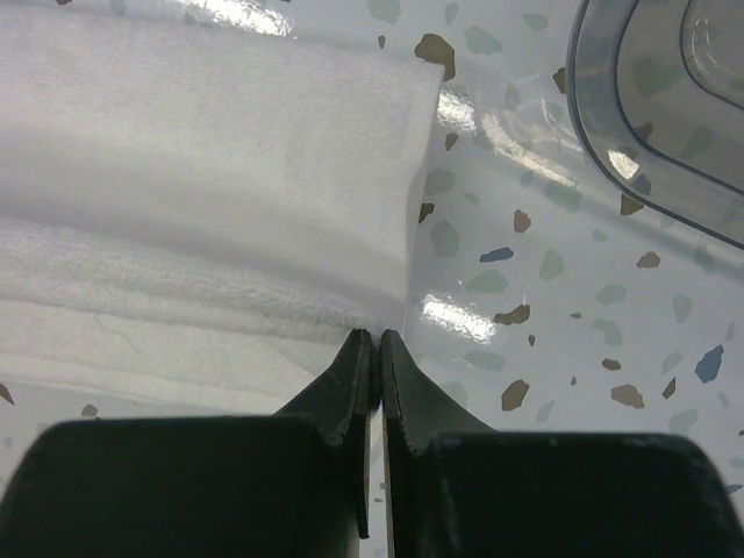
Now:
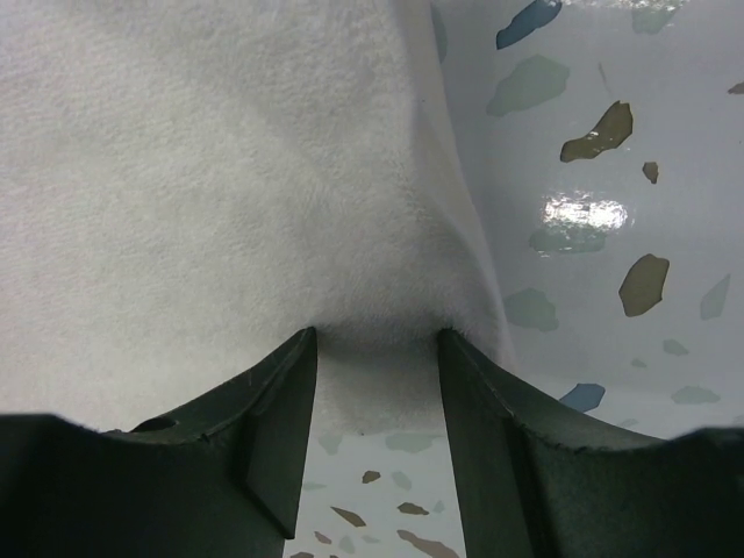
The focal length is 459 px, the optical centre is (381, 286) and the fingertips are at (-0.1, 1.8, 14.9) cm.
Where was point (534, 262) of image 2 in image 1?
[464, 367]
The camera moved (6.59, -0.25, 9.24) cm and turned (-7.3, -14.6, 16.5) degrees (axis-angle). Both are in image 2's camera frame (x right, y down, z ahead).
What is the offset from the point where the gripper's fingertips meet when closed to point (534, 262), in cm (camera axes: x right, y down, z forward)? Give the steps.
Match in image 1: (464, 367)
Lens distortion: small
Corrected for the turn = (464, 367) rotated by (7.3, 14.6, -16.5) degrees = (604, 266)
Parallax in x = 604 - 534 = 70 px
Pixels from centre = 604 - 381 = 223 px
Depth = (focal length * move right - pixels from centre * move ahead) / parallax = (459 * 6.59 - 223 * 9.24) / 70 = (3024.81 - 2060.52) / 70 = 964.29 / 70 = 13.8 cm
Right of the camera = (x - centre x) * depth / focal length = (534 - 381) * 13.8 / 459 = 4.6 cm
Down from the camera = (y - centre y) * depth / focal length = (262 - 286) * 13.8 / 459 = -0.7 cm
Offset = (right, down, depth) - fingertips = (4.6, -0.7, 13.8) - (-0.1, 1.8, 14.9) = (4.7, -2.5, -1.1) cm
Would closing now pinch that exact spot? no
